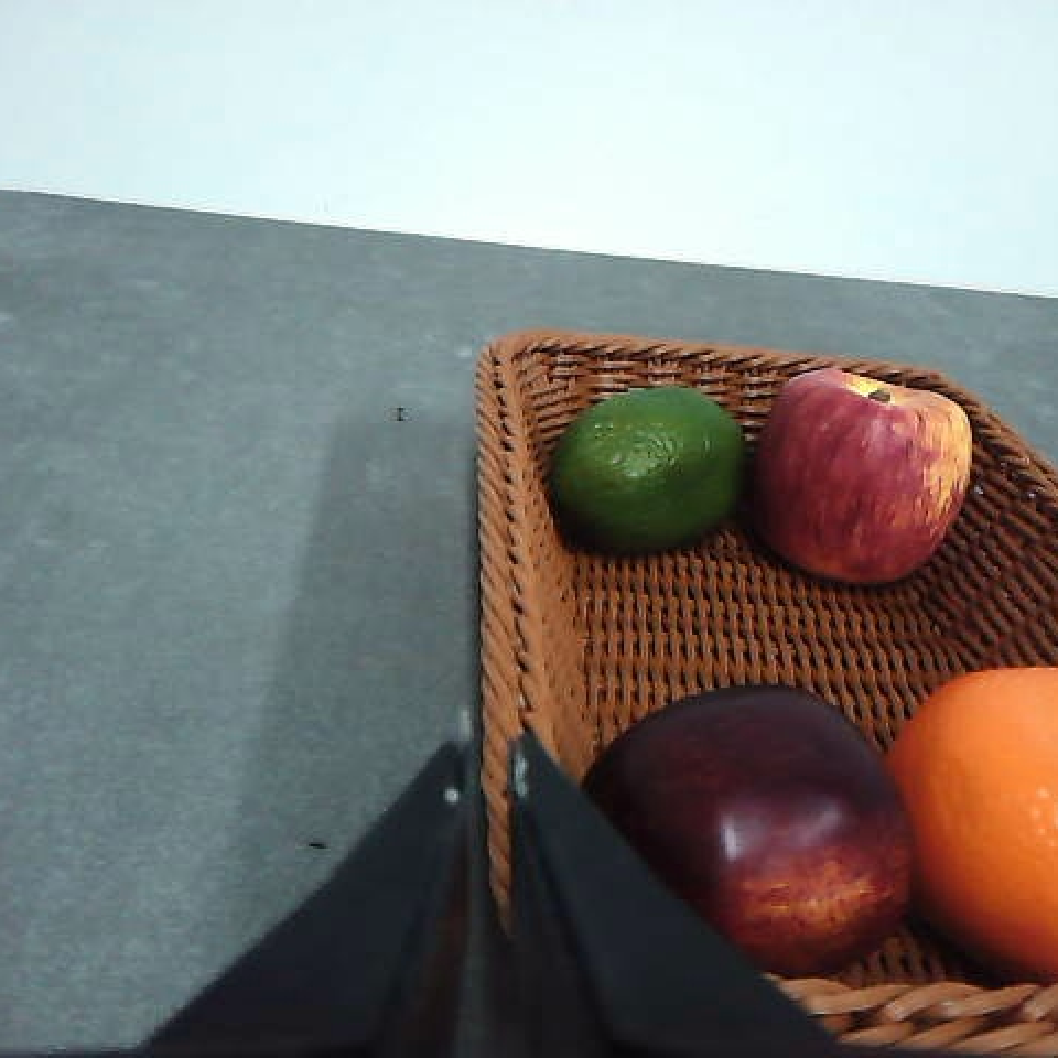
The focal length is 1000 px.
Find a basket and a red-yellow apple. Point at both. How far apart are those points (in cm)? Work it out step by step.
Basket: pixel (591, 638), depth ≈ 32.3 cm
Red-yellow apple: pixel (860, 472), depth ≈ 32.8 cm
Difference across the image ≈ 10.3 cm
Depth difference = 32.8 - 32.3 = 0.5 cm
Total distance = √(difference across the image² + depth difference²) = √(10.3² + 0.5²) = 10.3 cm
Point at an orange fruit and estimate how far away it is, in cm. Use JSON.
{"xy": [1037, 772], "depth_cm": 21.0}
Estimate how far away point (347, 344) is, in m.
0.538
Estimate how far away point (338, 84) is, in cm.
65.9
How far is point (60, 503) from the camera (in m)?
0.379
